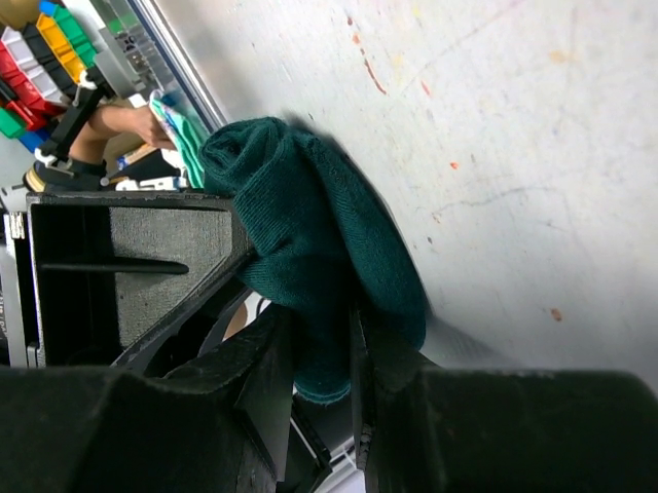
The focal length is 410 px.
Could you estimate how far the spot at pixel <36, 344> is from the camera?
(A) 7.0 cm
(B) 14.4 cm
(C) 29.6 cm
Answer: (B)
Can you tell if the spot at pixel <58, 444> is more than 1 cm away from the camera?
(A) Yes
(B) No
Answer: (A)
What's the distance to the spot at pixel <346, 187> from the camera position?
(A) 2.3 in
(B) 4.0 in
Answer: (B)
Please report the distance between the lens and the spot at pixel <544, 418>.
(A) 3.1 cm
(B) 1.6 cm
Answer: (A)
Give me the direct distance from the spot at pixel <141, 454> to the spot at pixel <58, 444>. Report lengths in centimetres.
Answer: 1.2 cm
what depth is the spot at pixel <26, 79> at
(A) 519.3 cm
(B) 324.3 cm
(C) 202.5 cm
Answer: (C)
